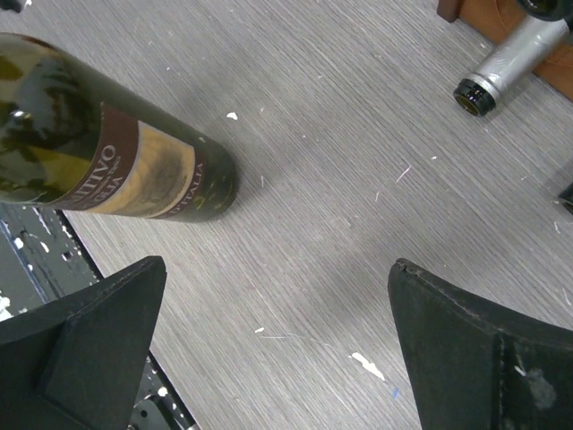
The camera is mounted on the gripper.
With the gripper as reference, the bottle at (47, 138) sits to the left.
The gripper's remaining advance to be level with the bottle at (47, 138) is 4.0 cm.
The estimated depth of the maroon label at (113, 161) from the camera is 18.1 cm.
In the photo, the maroon label at (113, 161) is found to the left of the gripper.
